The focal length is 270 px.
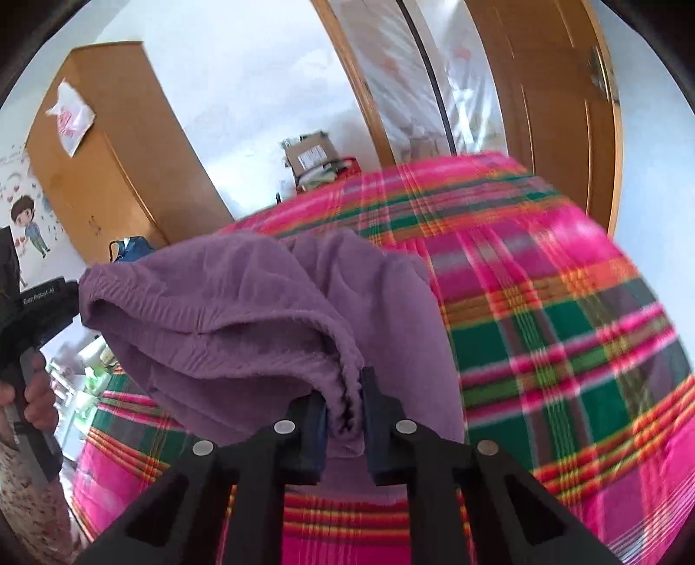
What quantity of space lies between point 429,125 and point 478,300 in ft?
5.015

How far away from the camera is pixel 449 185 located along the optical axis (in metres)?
0.409

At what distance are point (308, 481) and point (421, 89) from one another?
5.628 ft

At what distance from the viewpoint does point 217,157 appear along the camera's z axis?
1197 mm

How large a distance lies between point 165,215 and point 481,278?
4.277 feet

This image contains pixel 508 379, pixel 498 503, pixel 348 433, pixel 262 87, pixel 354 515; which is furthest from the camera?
pixel 262 87

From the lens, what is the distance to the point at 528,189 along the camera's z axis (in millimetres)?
306

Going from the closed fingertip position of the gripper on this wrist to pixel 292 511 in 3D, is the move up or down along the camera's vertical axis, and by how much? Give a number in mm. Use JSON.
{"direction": "down", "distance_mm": 111}

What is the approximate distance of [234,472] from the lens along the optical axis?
0.061 meters

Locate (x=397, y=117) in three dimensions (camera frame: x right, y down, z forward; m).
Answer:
(0.305, -1.082, 1.240)

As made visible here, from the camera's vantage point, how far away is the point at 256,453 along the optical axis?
0.208 ft

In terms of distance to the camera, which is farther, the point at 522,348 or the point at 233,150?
the point at 233,150

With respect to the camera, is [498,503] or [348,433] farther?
[348,433]

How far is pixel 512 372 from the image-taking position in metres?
0.158

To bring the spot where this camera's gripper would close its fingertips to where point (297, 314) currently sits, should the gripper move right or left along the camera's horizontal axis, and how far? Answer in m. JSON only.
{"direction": "left", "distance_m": 0.022}

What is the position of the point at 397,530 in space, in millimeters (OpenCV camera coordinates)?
(32, 135, 116)

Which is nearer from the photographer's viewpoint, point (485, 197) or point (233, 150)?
point (485, 197)

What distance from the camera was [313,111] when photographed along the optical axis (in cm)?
104.1

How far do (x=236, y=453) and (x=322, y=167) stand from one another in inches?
50.19

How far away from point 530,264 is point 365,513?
25.6 centimetres

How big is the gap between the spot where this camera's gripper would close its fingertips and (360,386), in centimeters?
2.9

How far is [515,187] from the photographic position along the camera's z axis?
12.75 inches

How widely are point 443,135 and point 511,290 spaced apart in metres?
1.541

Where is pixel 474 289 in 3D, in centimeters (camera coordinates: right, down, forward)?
(12.1, -1.5, 22.7)

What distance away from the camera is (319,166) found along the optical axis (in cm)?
113.2

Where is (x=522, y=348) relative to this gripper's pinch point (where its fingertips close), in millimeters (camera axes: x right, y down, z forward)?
(132, -4, 36)

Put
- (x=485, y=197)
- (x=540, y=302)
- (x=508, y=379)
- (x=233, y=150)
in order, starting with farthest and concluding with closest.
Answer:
(x=233, y=150), (x=485, y=197), (x=540, y=302), (x=508, y=379)
